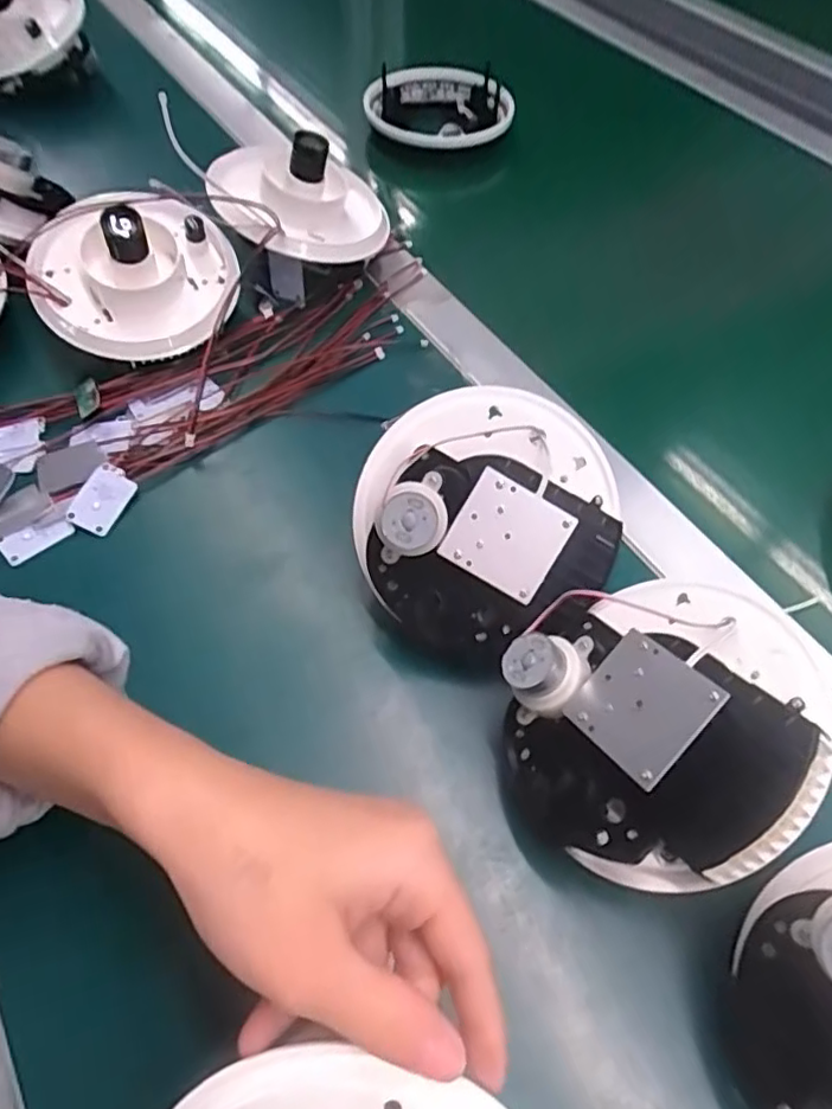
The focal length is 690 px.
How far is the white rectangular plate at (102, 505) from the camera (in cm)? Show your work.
Endpoints: (122, 469), (80, 529)
Physical span ~ 4.1 cm
Span in pixels = sqrt((122 - 80)**2 + (529 - 469)**2) = 73 px
Distance = focal length * physical span / span in pixels = 690 * 4.1 / 73 = 38.8 cm
